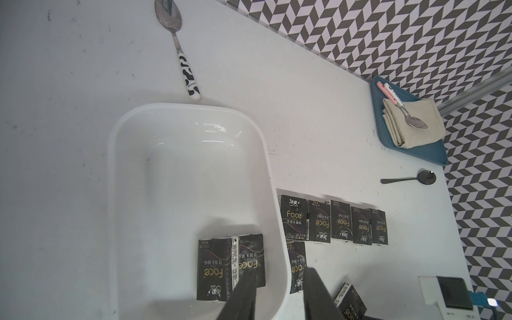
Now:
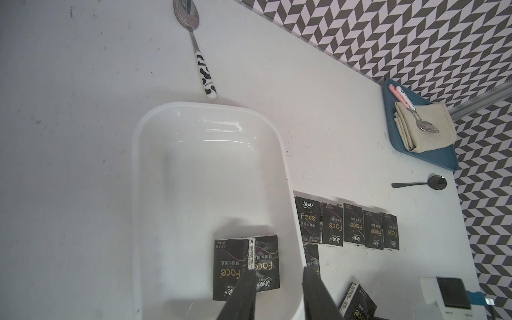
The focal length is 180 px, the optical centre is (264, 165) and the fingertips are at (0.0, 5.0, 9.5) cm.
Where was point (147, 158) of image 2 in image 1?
[126, 159]
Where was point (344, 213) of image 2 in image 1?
[331, 210]
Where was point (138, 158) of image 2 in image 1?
[114, 160]
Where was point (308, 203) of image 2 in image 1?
[294, 201]
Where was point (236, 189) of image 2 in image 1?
[220, 189]
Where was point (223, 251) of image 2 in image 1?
[206, 251]
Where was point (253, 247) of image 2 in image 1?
[237, 245]
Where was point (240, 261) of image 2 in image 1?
[222, 260]
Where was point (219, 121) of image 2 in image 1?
[201, 122]
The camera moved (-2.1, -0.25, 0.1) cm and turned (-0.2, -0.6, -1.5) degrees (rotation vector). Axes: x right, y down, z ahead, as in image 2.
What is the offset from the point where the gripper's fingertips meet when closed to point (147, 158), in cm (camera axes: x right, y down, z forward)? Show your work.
In image 1: (126, 159)
Lens distortion: small
With the camera's turn undone = (126, 159) rotated by (0.2, 0.6, 1.5) degrees = (129, 155)
Shift in x = 129 − 147 = -18 px
Pixels from centre = 129 − 264 = -135 px
Depth = (focal length × move right − pixels from centre × move ahead) ÷ shift = (180 × (-2.1) − (-135) × 0.1) ÷ (-18) = (-378 − (-13.5)) ÷ (-18) = -364.5 ÷ (-18) = 20.2 cm
Right of the camera ≈ -13.3 cm
Down from the camera ≈ -0.8 cm
Offset = (right, down, depth) − fingertips = (-13.3, -0.8, 20.2) − (0.0, 5.0, 9.5) = (-13.3, -5.8, 10.7) cm
Between the fingers? no
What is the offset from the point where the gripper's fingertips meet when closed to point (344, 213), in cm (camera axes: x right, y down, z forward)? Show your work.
In image 1: (331, 210)
Lens distortion: small
With the camera's turn undone = (331, 210) rotated by (0.2, 0.6, 1.5) degrees = (332, 211)
Shift in x = 332 − 344 = -12 px
Pixels from centre = 332 − 264 = 68 px
Depth = (focal length × move right − pixels from centre × move ahead) ÷ shift = (180 × (-2.1) − 68 × 0.1) ÷ (-12) = (-378 − 6.8) ÷ (-12) = -384.8 ÷ (-12) = 32.1 cm
Right of the camera ≈ 14.3 cm
Down from the camera ≈ 8.0 cm
Offset = (right, down, depth) − fingertips = (14.3, 8.0, 32.1) − (0.0, 5.0, 9.5) = (14.3, 3.0, 22.6) cm
Between the fingers? no
